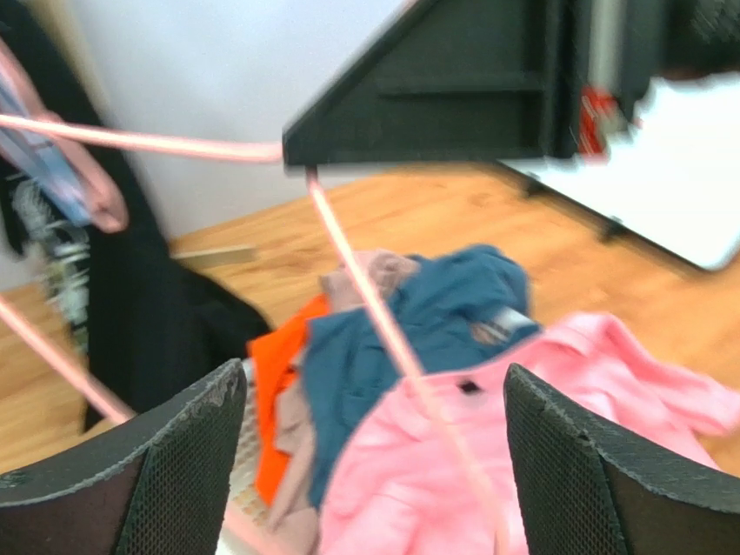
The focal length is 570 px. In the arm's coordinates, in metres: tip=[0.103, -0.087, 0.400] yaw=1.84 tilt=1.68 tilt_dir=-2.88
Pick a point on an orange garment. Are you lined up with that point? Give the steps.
Orange garment: pixel (276, 391)
Spot straight below the gripper: below the picture
Error right in the picture ≈ -0.120 m
Error up in the picture ≈ 0.243 m
Picture right, in the arm's axes = (cos(yaw), sin(yaw)) = (cos(1.84), sin(1.84)) = (-0.266, 0.964)
Picture up, in the arm's axes = (-sin(yaw), cos(yaw)) = (-0.964, -0.266)
Move = error right · picture right + error up · picture up = -0.120 · (-0.266, 0.964) + 0.243 · (-0.964, -0.266) = (-0.202, -0.180) m
Goal = tip + move = (0.103, -0.087) + (-0.202, -0.180) = (-0.099, -0.267) m
Length of the move = √((-0.202)² + (-0.180)²) = 0.271 m
Lined up (within 0.02 m)? 0.271 ≥ 0.02, so no
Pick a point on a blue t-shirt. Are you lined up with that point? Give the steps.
Blue t-shirt: pixel (439, 313)
Spot straight below the gripper: below the picture
Error right in the picture ≈ 0.040 m
Error up in the picture ≈ 0.304 m
Picture right, in the arm's axes = (cos(yaw), sin(yaw)) = (cos(1.84), sin(1.84)) = (-0.266, 0.964)
Picture up, in the arm's axes = (-sin(yaw), cos(yaw)) = (-0.964, -0.266)
Move = error right · picture right + error up · picture up = 0.040 · (-0.266, 0.964) + 0.304 · (-0.964, -0.266) = (-0.304, -0.042) m
Goal = tip + move = (0.103, -0.087) + (-0.304, -0.042) = (-0.201, -0.129) m
Length of the move = √((-0.304)² + (-0.042)²) = 0.307 m
Lined up (within 0.02 m)? 0.307 ≥ 0.02, so no
